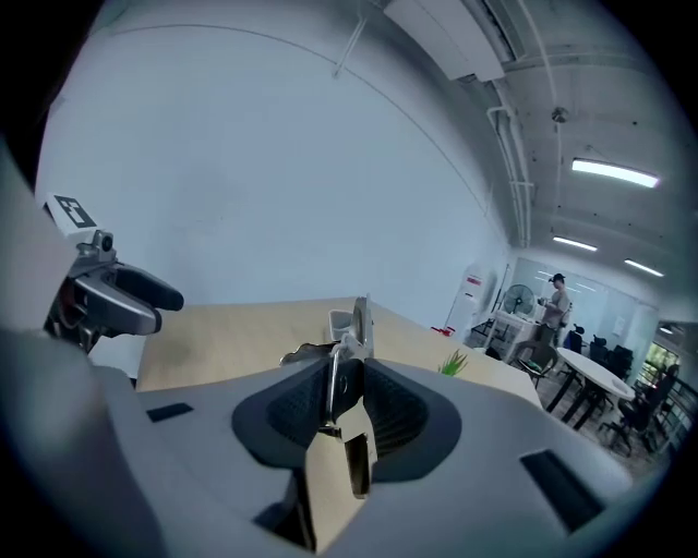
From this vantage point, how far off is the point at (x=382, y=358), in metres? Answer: Close to 0.46 m.
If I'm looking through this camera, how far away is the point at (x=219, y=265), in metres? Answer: I'd estimate 0.64 m.
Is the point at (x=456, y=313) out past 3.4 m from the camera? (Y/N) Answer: N.
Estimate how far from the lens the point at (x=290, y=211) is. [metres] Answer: 0.75 m.
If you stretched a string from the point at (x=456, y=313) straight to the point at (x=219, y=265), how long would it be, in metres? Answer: My estimate is 2.67 m.
